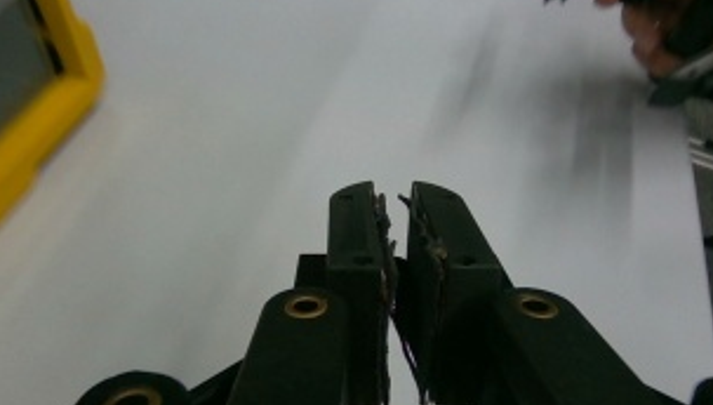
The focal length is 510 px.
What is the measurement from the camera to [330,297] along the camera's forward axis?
0.076m

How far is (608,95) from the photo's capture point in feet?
1.244

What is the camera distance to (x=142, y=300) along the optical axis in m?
0.240

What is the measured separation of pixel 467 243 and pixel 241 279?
7.44 inches

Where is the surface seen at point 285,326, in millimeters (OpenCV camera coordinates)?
(-10, 17, 69)

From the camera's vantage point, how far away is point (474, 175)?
31.7 centimetres

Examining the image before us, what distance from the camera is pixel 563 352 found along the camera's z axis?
0.064m

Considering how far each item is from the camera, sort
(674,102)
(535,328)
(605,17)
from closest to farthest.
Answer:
(535,328), (674,102), (605,17)

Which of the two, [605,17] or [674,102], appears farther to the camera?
[605,17]

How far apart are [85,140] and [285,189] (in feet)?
0.394

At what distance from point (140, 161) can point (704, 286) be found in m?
0.329

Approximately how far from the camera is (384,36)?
387 mm

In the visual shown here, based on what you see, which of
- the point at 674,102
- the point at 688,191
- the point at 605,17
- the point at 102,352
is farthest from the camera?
the point at 605,17

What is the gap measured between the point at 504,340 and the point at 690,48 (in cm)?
33.5

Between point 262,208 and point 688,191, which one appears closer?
point 262,208

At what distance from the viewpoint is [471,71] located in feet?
1.231

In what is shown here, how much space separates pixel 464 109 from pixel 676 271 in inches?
6.33

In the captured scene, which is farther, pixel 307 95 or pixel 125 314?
pixel 307 95

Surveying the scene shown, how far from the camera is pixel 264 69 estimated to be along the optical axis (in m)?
0.348

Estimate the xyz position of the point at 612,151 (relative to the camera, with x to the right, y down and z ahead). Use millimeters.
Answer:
(171, -34, 345)

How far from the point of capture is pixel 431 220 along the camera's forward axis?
0.092m

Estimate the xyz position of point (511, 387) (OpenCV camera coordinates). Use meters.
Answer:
(0.020, 0.024, 0.065)

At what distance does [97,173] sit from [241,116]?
0.090 metres
